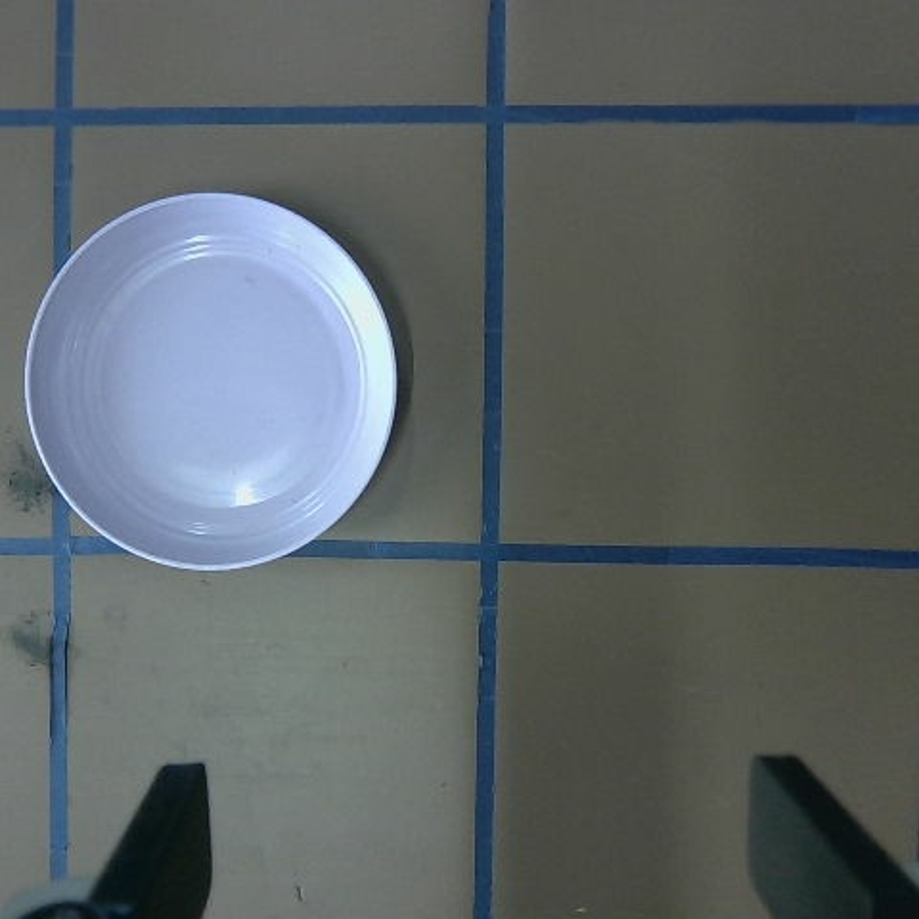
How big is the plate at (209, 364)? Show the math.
Actual size ≈ 19.6 cm
Edge pixels: (210, 194), (210, 569)
Apparent size = 569 - 194 = 375 px
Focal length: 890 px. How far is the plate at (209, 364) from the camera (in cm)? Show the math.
Distance from the camera = focal length * actual size / apparent size = 890 * 19.6 / 375 = 46.5 cm
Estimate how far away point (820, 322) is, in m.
0.470
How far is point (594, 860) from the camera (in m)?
0.481
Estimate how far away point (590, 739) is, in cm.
48.0
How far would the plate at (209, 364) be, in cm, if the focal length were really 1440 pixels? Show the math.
Distance from the camera = focal length * actual size / apparent size = 1440 * 19.6 / 375 = 75.3 cm
